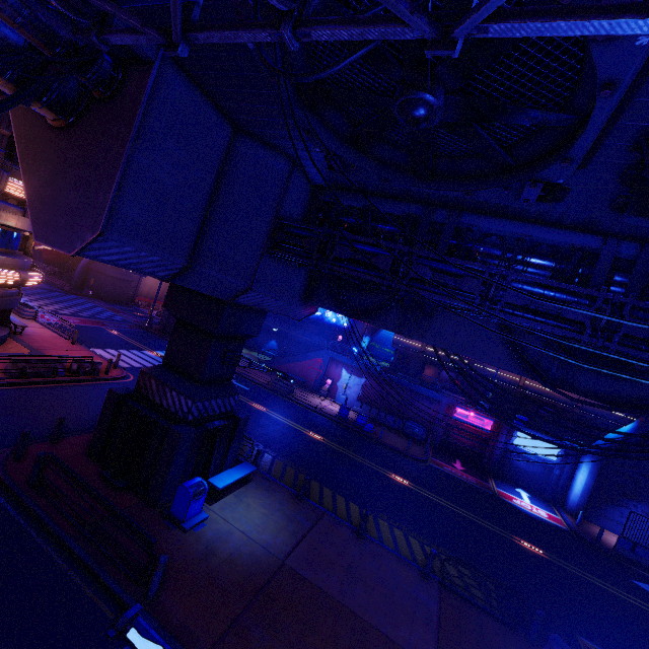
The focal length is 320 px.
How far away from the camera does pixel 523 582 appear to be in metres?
14.4

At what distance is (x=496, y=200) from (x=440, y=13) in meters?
5.48

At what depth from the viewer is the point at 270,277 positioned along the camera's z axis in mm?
11930

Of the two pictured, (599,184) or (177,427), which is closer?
(599,184)

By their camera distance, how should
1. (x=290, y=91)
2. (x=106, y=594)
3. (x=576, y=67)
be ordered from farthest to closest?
(x=106, y=594), (x=290, y=91), (x=576, y=67)

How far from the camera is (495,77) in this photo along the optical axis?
4.61 meters

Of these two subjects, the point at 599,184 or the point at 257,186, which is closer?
the point at 599,184

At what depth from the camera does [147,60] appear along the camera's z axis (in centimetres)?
759

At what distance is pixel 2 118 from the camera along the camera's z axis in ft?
51.1

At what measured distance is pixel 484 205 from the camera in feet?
31.6

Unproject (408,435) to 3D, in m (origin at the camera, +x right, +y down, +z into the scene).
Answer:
(7.79, 10.34, 30.20)

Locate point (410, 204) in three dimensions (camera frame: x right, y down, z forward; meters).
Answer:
(2.92, -4.09, 11.05)

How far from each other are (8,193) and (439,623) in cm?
2648

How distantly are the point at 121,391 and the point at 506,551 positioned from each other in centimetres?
1973

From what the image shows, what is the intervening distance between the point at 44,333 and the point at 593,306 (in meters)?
31.7

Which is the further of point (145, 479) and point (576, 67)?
point (145, 479)

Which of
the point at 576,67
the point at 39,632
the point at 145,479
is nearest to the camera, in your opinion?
the point at 576,67

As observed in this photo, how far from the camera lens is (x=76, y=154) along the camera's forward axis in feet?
27.2

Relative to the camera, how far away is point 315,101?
5895mm

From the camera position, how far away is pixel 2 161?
52.3ft

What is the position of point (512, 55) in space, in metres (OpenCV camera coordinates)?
(2.46, -3.52, 4.24)

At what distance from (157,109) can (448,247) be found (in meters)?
9.53

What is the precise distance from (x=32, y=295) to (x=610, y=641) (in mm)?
50352
